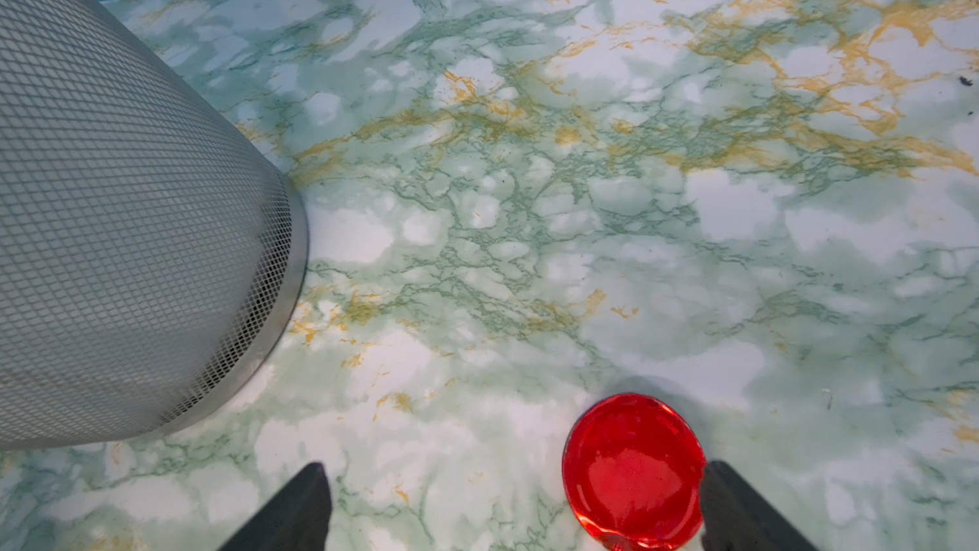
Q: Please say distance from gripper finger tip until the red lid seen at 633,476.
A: 11.7 centimeters.
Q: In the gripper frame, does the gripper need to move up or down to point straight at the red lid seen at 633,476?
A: Down.
